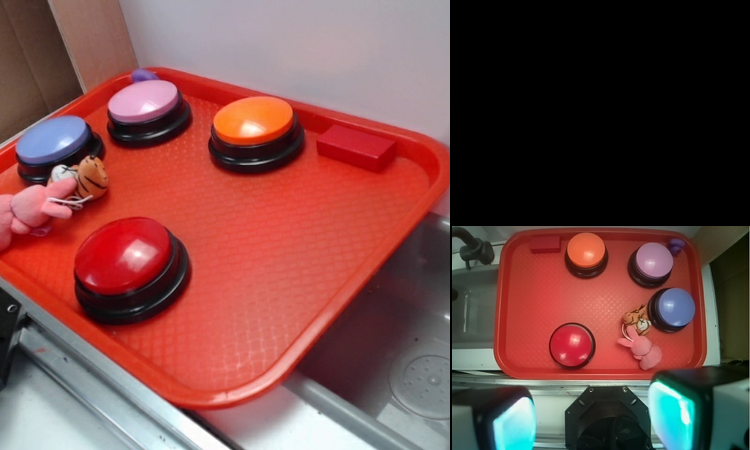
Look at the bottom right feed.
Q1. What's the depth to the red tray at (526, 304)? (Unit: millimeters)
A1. Roughly 299 mm.

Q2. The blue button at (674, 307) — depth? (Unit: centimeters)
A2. Roughly 26.8 cm.

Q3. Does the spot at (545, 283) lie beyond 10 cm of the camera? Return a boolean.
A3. True

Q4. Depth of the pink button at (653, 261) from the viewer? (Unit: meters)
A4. Roughly 0.273 m.

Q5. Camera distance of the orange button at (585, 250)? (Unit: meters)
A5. Roughly 0.275 m.

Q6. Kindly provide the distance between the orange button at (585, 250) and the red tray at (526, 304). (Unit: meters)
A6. Roughly 0.153 m.

